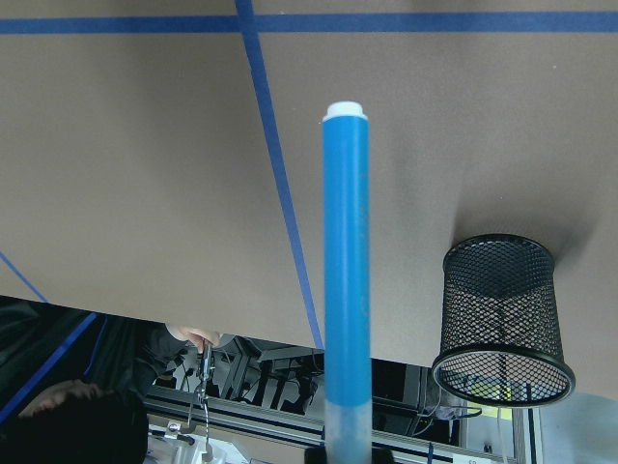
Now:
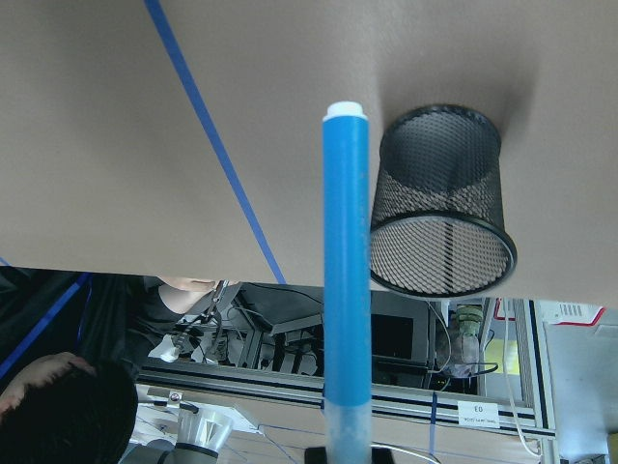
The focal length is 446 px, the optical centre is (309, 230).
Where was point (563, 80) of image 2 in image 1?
[616, 232]
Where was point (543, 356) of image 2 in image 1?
[535, 414]
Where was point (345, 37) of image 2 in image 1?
[436, 178]
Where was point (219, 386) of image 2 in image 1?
[218, 420]
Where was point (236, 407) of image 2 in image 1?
[233, 442]
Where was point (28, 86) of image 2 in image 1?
[131, 172]
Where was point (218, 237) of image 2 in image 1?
[270, 305]
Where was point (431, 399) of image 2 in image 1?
[426, 450]
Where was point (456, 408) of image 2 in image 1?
[451, 460]
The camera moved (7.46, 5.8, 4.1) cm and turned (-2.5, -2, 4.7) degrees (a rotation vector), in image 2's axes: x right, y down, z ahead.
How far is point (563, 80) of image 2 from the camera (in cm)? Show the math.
Same point in image 1: (616, 232)
Lens distortion: small
With the camera's turn undone = (616, 232) rotated by (2.5, 2, -4.7) degrees = (638, 186)
Disparity in y = 186 - 80 = 106 px
Pixels from centre = 186 - 230 = -44 px
Depth = (focal length * move down - pixels from centre * move ahead) / disparity = (446 * 5.8 - (-44) * 4.1) / 106 = (2586.8 - (-180.4)) / 106 = 2767.2 / 106 = 26.1 cm
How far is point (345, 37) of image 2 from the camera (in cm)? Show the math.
Same point in image 1: (436, 178)
Lens distortion: small
With the camera's turn undone = (436, 178) rotated by (2.5, 2, -4.7) degrees = (448, 146)
Disparity in y = 146 - 37 = 109 px
Pixels from centre = 146 - 230 = -84 px
Depth = (focal length * move down - pixels from centre * move ahead) / disparity = (446 * 5.8 - (-84) * 4.1) / 109 = (2586.8 - (-344.4)) / 109 = 2931.2 / 109 = 26.9 cm
